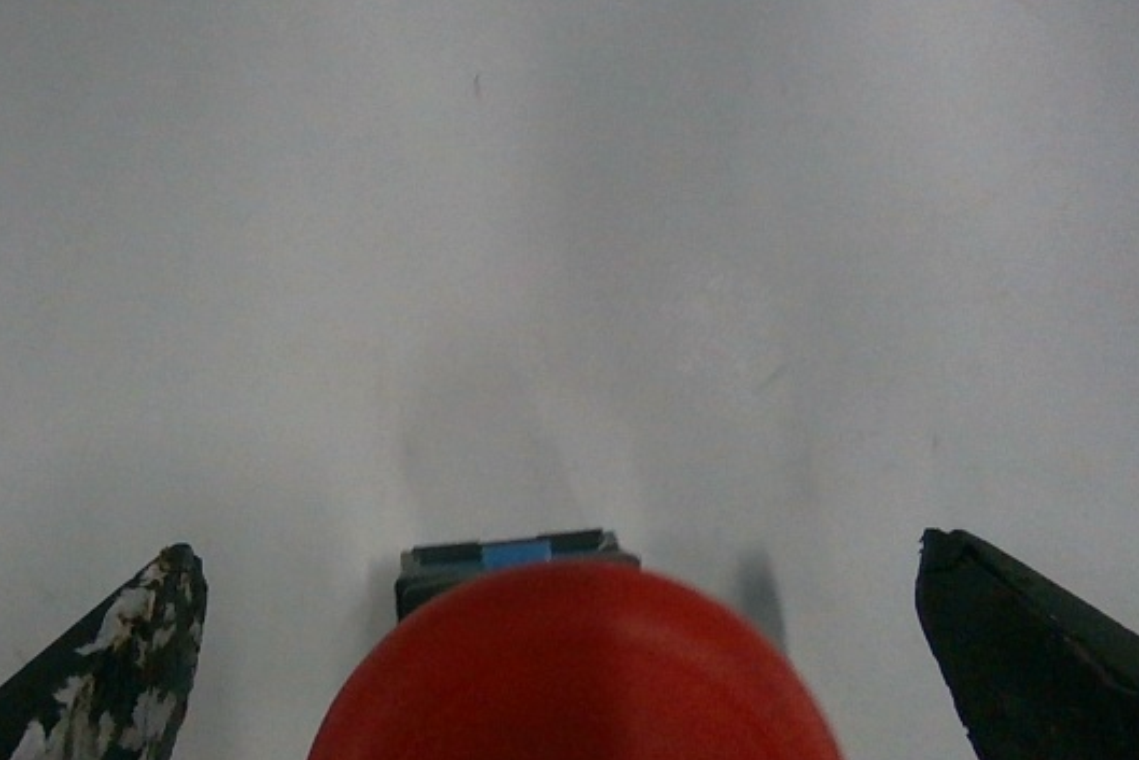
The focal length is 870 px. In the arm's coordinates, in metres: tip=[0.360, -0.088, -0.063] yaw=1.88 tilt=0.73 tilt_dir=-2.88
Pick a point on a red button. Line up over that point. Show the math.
Red button: at (575, 726)
Spot straight below the gripper: (569, 568)
Gap right in the picture ≈ -0.003 m
Gap up in the picture ≈ -0.012 m
Picture right, in the arm's axes = (cos(yaw), sin(yaw)) = (cos(1.88), sin(1.88)) = (-0.304, 0.953)
Picture up, in the arm's axes = (-sin(yaw), cos(yaw)) = (-0.953, -0.304)
Move = gap right · picture right + gap up · picture up = -0.003 · (-0.304, 0.953) + (-0.012) · (-0.953, -0.304) = (0.012, 0.001) m
New position = tip + move = (0.360, -0.088) + (0.012, 0.001) = (0.372, -0.087) m
Length of the move = √(0.012² + 0.001²) = 0.012 m
Lined up to begin with (within 0.02 m)? 0.012 < 0.02, so yes
